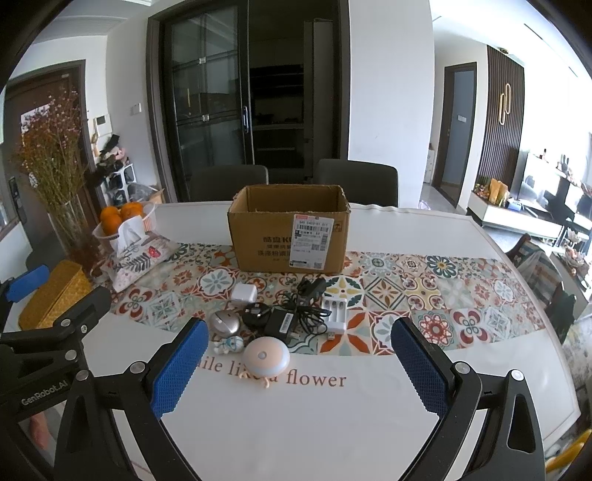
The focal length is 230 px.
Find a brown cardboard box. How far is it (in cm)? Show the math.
Pixel: (263, 214)
Endpoints: (229, 227), (348, 229)
Size in pixels = sqrt((348 - 229)^2 + (229 - 227)^2) = 119 px
True size: about 23.3 cm
Distance = focal length * true size / size in pixels = 230 * 23.3 / 119 = 45.0 cm
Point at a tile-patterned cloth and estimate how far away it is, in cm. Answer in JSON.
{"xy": [463, 303], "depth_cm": 41.3}
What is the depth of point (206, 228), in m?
0.686
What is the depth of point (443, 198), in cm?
293.3
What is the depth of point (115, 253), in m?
0.463
